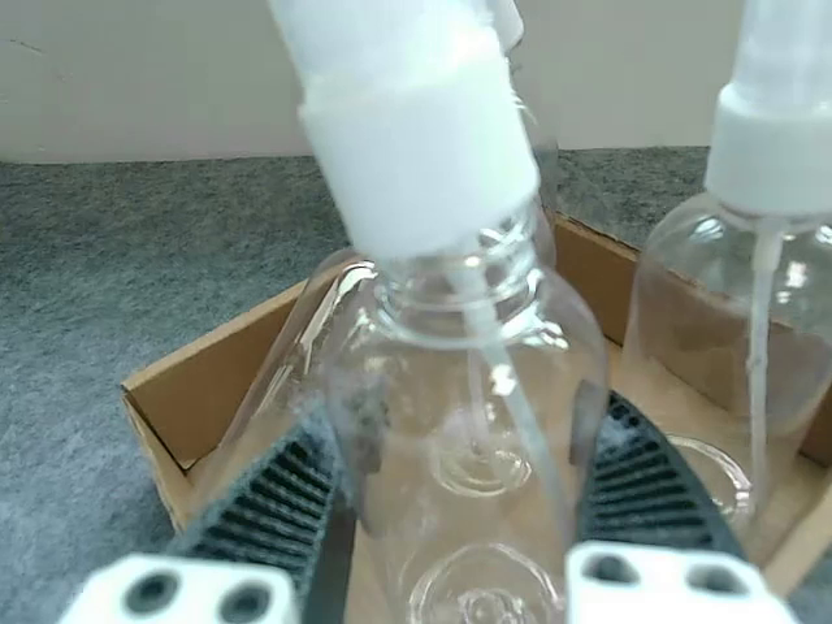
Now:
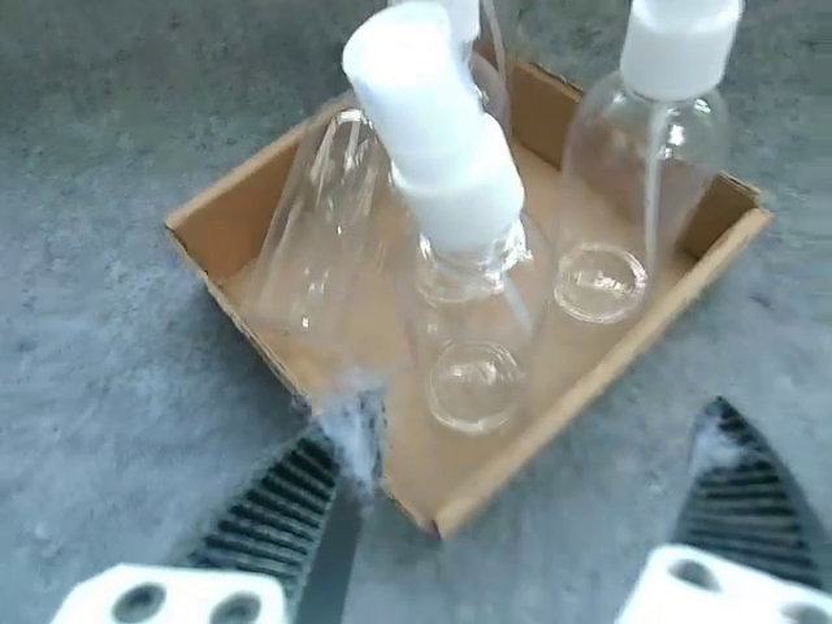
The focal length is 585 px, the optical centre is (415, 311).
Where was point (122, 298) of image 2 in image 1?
[66, 479]
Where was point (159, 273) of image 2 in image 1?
[119, 450]
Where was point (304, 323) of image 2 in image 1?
hidden
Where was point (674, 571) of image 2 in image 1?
on the gripper
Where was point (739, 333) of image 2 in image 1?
out of view
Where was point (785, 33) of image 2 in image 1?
out of view
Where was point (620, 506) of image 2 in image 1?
out of view
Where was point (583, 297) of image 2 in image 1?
hidden
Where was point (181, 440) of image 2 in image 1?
out of view
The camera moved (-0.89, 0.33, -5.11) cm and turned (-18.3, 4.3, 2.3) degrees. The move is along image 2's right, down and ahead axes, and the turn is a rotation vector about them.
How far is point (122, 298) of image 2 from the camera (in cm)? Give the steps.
In image 1: (66, 479)
Lens distortion: small
With the camera's turn undone = (66, 479) rotated by (18.3, -4.3, -2.3) degrees = (24, 306)
Shift in x = 24 - 122 = -98 px
Pixels from centre = 24 - 415 = -391 px
Depth = (focal length * move right - pixels from centre * move ahead) / shift = (585 * (-0.89) - (-391) * (-5.11)) / (-98) = (-520.65 - 1998.01) / (-98) = -2518.66 / (-98) = 25.7 cm
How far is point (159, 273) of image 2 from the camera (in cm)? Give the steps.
In image 1: (119, 450)
Lens distortion: small
With the camera's turn undone = (119, 450) rotated by (18.3, -4.3, -2.3) degrees = (73, 275)
Shift in x = 73 - 159 = -86 px
Pixels from centre = 73 - 415 = -342 px
Depth = (focal length * move right - pixels from centre * move ahead) / shift = (585 * (-0.89) - (-342) * (-5.11)) / (-86) = (-520.65 - 1747.62) / (-86) = -2268.27 / (-86) = 26.4 cm
